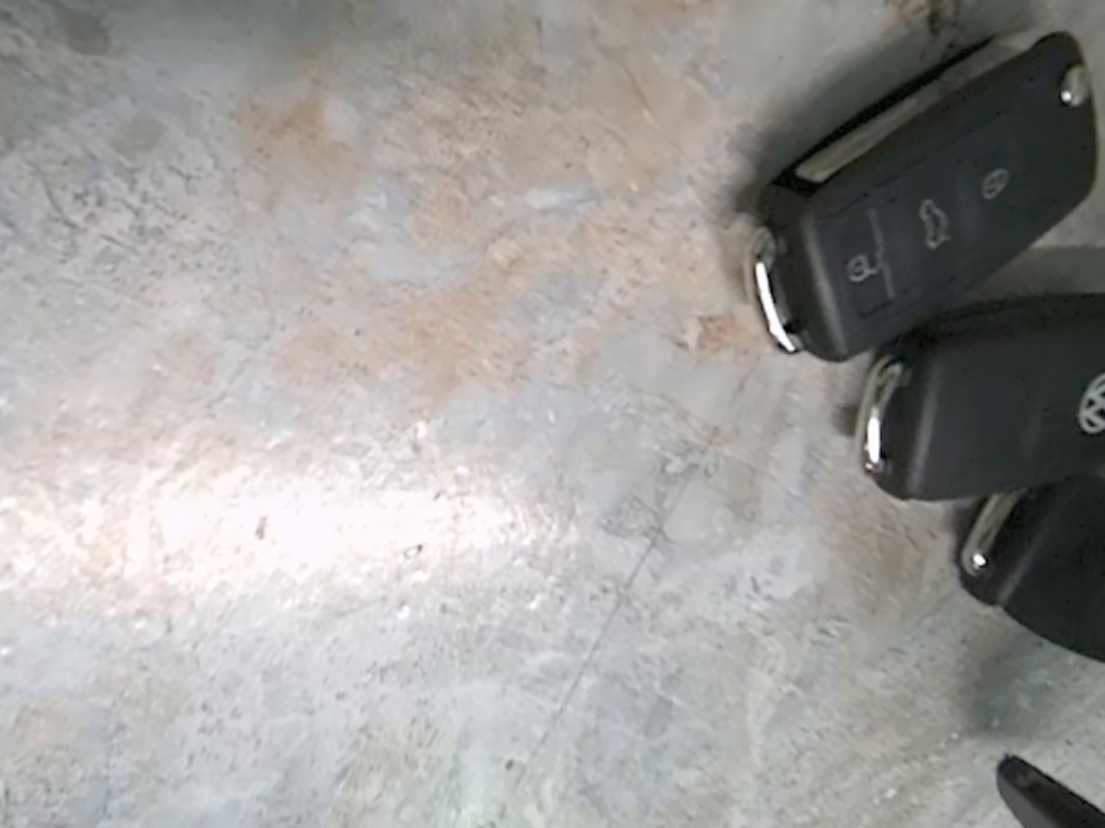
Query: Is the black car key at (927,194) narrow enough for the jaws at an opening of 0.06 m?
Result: Yes.
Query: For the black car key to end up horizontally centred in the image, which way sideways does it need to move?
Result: Left.
